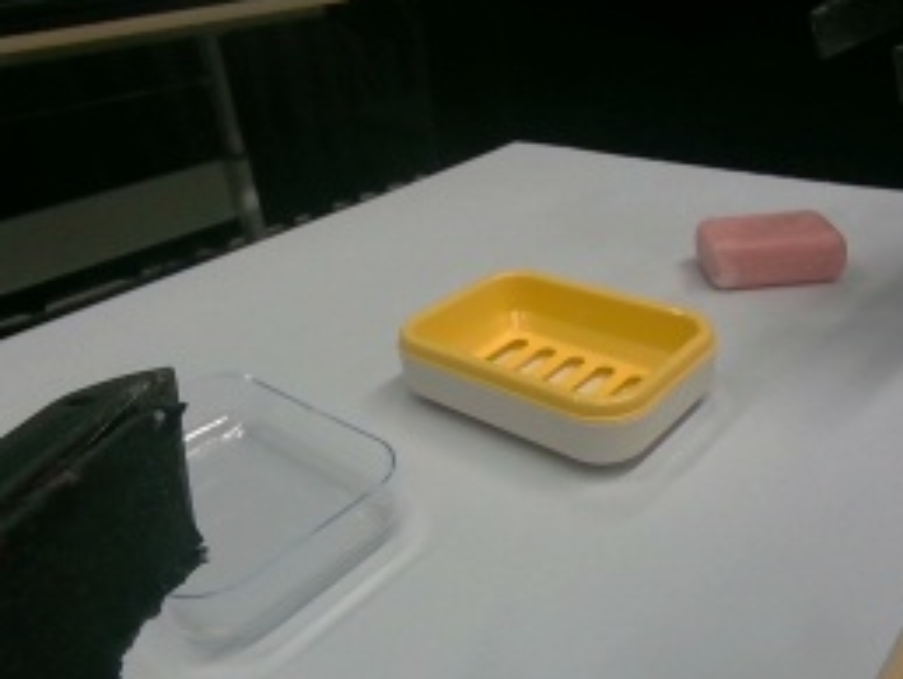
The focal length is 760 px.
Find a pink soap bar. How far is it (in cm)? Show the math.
Location: (761, 250)
Endpoints: (697, 254), (844, 243)
Apparent span = √((844 − 697)² + (254 − 243)²) = 147 px
Actual span ≈ 8.0 cm
Distance from the camera = focal length × actual span / apparent span = 760 × 8.0 / 147 = 41.4 cm
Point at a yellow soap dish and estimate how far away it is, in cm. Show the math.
Location: (568, 362)
Endpoints: (405, 329), (694, 399)
Apparent span = √((694 − 405)² + (399 − 329)²) = 297 px
Actual span ≈ 13.4 cm
Distance from the camera = focal length × actual span / apparent span = 760 × 13.4 / 297 = 34.3 cm
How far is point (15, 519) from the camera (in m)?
0.061
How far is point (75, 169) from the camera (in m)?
1.649
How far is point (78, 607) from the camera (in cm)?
6.9
